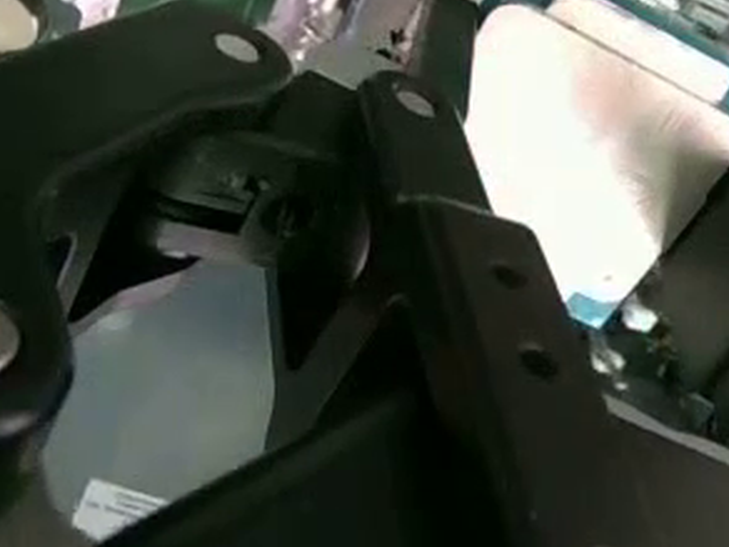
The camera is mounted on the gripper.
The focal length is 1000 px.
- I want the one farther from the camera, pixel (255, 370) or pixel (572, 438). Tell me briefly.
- I think pixel (255, 370).
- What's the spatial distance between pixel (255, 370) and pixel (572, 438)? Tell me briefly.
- Straight line: 213 millimeters.
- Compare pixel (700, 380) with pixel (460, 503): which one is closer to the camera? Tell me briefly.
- Pixel (460, 503) sits closer.
